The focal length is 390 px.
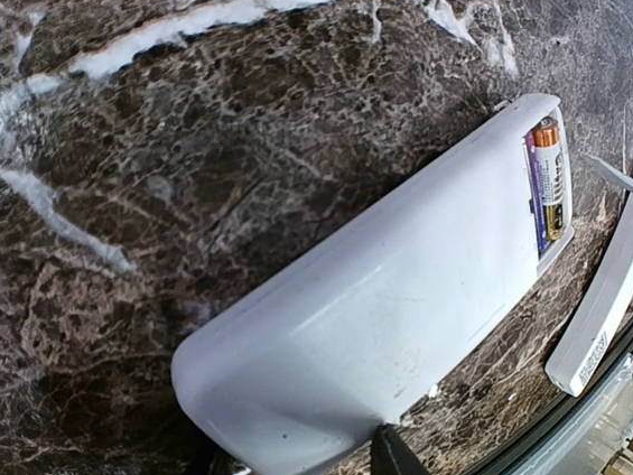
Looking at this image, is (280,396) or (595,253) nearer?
(280,396)

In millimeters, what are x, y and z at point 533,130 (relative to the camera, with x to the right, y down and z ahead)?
(61, -30, 93)

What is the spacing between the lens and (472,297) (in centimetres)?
9.3

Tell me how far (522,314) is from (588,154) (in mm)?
80

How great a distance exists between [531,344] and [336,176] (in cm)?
13.7

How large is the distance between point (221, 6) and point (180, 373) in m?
0.07

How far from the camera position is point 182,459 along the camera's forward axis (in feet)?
0.29

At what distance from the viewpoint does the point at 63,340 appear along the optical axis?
0.07 metres

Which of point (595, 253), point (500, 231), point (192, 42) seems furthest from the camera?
point (595, 253)

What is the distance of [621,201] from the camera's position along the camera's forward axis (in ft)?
0.59

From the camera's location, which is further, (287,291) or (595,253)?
(595,253)

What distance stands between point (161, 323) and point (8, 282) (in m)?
0.03

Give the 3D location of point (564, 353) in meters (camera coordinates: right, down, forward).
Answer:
(0.129, 0.059, 0.165)

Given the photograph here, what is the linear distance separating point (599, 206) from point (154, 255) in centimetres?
20.3

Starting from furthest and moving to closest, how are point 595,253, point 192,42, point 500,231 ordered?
point 595,253, point 500,231, point 192,42

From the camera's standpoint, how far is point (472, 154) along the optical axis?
0.285ft

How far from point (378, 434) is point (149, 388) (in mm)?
56

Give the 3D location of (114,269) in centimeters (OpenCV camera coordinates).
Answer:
(-4.0, 0.6, 6.9)

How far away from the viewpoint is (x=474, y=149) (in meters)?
0.09

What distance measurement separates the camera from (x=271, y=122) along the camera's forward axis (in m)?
0.08

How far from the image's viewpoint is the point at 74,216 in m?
0.06

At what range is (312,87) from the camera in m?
0.08
